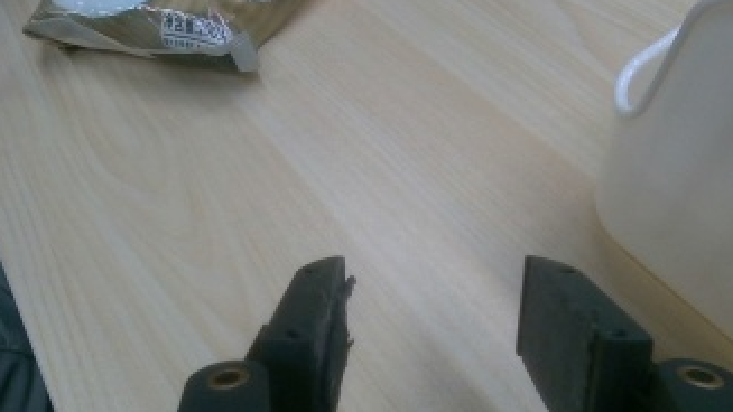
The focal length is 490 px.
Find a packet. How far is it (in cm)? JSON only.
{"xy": [207, 30], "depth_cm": 21.3}
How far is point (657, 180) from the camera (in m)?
0.121
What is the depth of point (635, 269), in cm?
15.5
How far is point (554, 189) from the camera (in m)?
0.173
